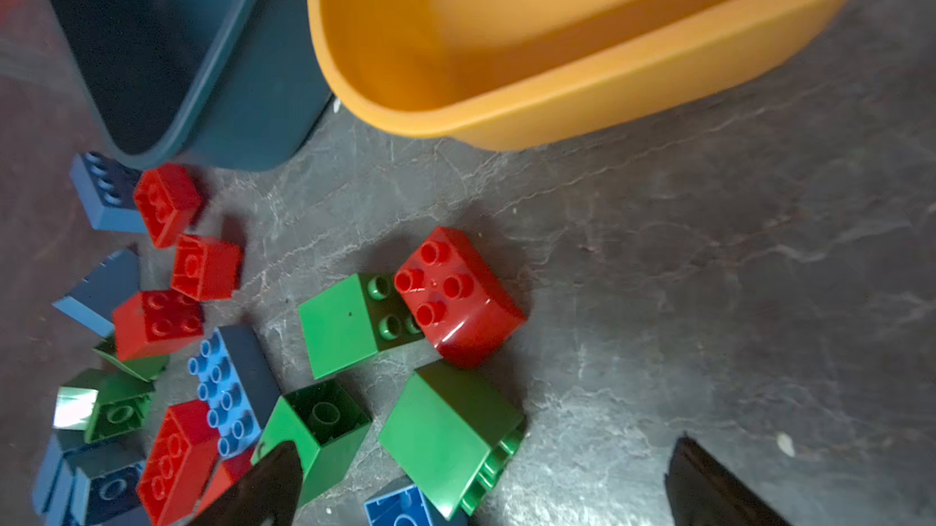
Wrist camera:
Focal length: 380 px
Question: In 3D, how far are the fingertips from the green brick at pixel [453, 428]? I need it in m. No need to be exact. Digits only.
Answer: 0.04

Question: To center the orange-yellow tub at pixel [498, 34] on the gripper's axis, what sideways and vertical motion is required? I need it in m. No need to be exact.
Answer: 0.01 right, then 0.09 up

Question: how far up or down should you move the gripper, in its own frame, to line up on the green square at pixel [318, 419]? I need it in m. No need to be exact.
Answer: 0.07 down

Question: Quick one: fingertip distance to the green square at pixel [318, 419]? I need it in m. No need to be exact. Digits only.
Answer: 0.12

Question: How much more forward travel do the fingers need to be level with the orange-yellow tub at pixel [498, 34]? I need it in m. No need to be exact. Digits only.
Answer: 0.12

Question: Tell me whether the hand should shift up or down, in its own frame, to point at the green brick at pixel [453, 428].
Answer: down

